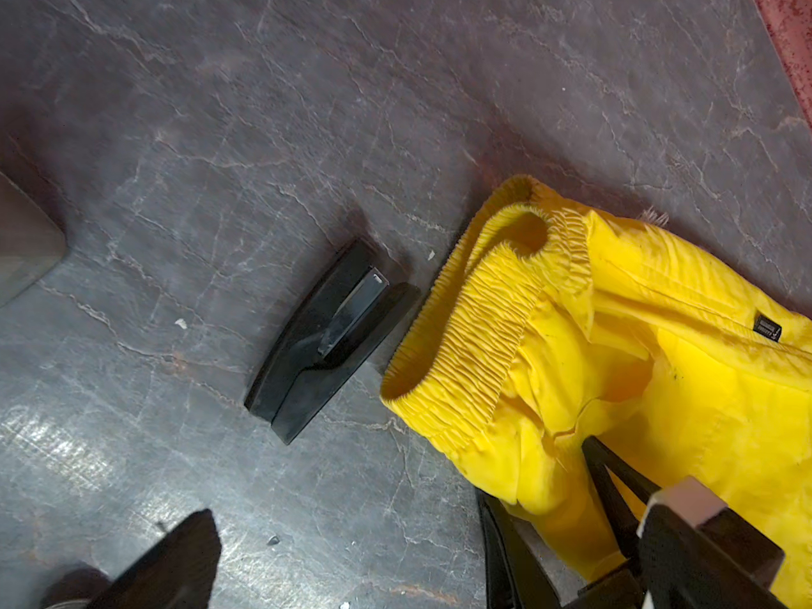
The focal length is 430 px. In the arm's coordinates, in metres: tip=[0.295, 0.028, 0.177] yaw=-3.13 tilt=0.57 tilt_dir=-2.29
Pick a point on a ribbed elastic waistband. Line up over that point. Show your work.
Ribbed elastic waistband: at (483, 316)
Spot straight below the gripper: (316, 377)
Offset right in the picture ≈ 0.092 m
Offset up in the picture ≈ 0.026 m
Picture right, in the arm's axes = (cos(yaw), sin(yaw)) = (cos(-3.13), sin(-3.13)) = (-1.000, -0.012)
Picture up, in the arm's axes = (-sin(yaw), cos(yaw)) = (0.012, -1.000)
Move = offset right * picture right + offset up * picture up = 0.092 * (-1.000, -0.012) + 0.026 * (0.012, -1.000) = (-0.092, -0.027) m
New position = tip + move = (0.295, 0.028) + (-0.092, -0.027) = (0.203, 0.001) m
Length of the move = sqrt((-0.092)^2 + (-0.027)^2) = 0.096 m
Lined up before moving (within 0.02 m)? 0.096 >= 0.02, so no
